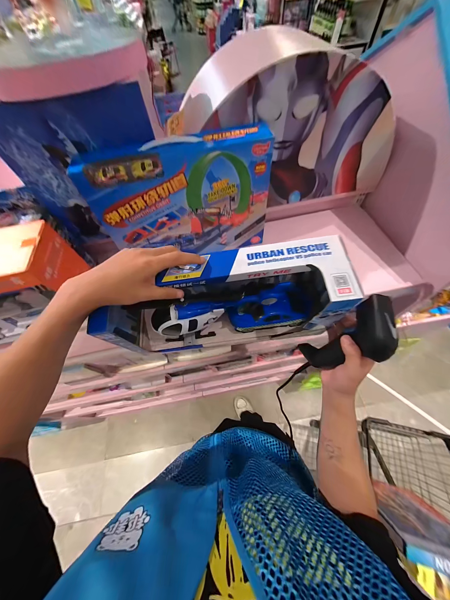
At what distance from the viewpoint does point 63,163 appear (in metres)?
0.418

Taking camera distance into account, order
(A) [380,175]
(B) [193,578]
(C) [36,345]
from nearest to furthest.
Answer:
(B) [193,578] < (C) [36,345] < (A) [380,175]

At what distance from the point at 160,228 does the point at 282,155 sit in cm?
34.5

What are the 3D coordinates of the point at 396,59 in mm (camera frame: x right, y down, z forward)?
(622, -874, 755)

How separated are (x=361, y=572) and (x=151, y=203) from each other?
0.622 meters

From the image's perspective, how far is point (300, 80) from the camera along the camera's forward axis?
39.5 cm

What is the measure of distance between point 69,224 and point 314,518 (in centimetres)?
73.9

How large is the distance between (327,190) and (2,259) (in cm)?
78.7

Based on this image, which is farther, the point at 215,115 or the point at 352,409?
the point at 215,115

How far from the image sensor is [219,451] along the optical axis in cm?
41.9

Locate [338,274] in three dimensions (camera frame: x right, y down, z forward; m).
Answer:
(0.161, -0.037, 0.296)

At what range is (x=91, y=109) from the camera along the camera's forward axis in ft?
1.249

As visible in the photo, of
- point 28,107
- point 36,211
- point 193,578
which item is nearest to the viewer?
point 193,578

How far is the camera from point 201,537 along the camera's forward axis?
0.240m

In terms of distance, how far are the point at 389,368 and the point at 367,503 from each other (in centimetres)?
142.8

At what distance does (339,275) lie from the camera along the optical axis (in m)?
0.295

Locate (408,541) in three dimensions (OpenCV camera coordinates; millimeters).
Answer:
(503, 661, 570)

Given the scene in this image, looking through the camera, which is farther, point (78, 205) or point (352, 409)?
point (78, 205)

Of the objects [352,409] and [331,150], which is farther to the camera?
[331,150]

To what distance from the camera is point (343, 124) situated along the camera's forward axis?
1.541 feet

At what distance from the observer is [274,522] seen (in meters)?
0.241

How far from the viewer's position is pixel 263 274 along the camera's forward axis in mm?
321

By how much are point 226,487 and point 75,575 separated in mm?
194
